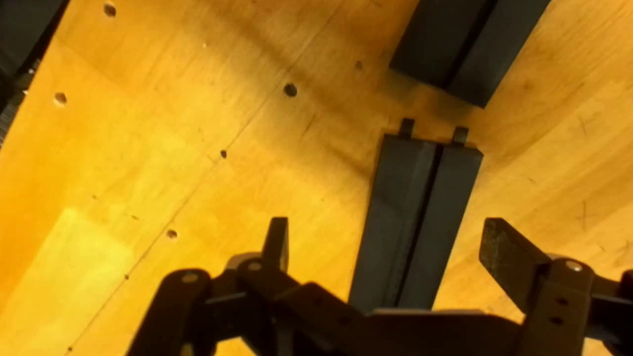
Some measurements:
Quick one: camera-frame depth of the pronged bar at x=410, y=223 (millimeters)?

roughly 265 millimeters

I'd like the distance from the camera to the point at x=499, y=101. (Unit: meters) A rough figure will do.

roughly 0.23 meters

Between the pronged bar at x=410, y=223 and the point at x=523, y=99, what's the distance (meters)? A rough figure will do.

roughly 0.11 meters

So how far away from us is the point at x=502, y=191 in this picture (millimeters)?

roughly 252 millimeters

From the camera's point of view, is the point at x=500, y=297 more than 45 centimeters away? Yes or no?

no

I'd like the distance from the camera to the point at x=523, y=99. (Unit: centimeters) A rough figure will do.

roughly 23 centimeters

